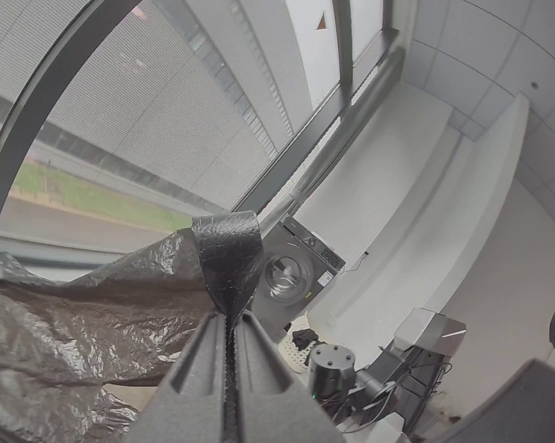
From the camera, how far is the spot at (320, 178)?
200.2 centimeters, roughly.
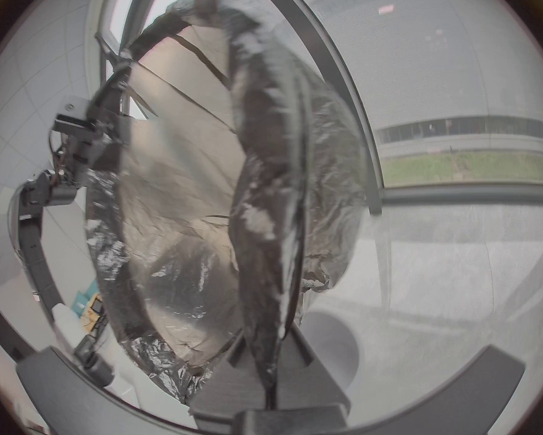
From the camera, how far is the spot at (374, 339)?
36.0 centimeters, roughly.
